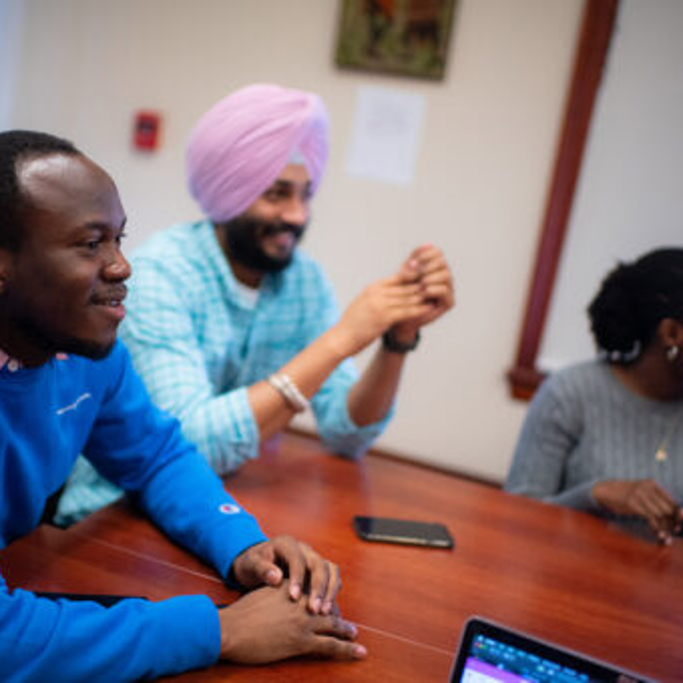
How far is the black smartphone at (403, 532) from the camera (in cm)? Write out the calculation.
Opposite edges: (353, 527), (453, 537)
True size parallel to the image plane ≈ 16.9 cm
Apparent size = √((453 - 353)² + (537 - 527)²) = 100 px
Focal length ≈ 810 px
Depth = focal length × true size / apparent size = 810 × 16.9 / 100 = 136.9 cm
